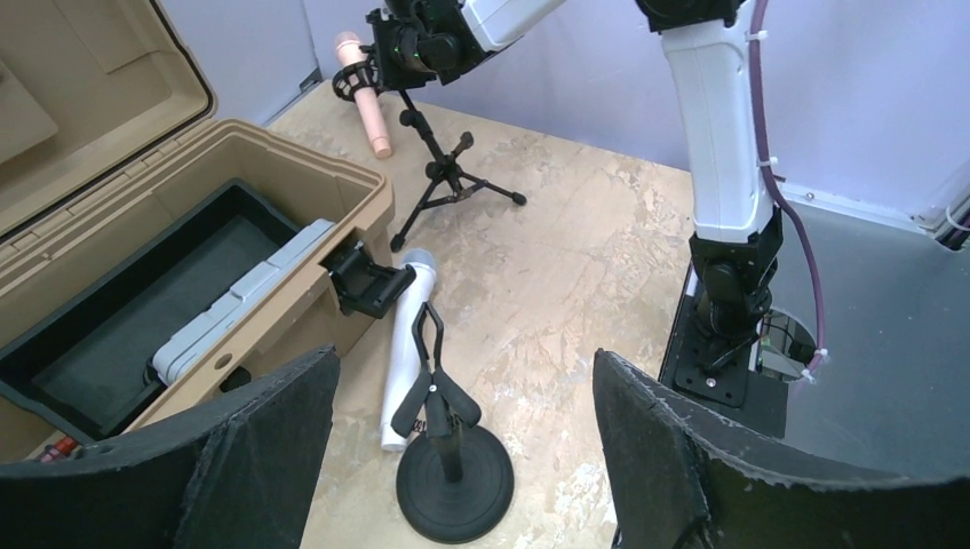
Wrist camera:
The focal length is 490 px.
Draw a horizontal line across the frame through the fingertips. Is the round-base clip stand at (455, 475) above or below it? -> Below.
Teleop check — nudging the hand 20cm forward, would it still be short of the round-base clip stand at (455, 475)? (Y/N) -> N.
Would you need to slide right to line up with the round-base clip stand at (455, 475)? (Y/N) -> N.
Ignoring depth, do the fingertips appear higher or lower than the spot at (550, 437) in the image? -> Higher.
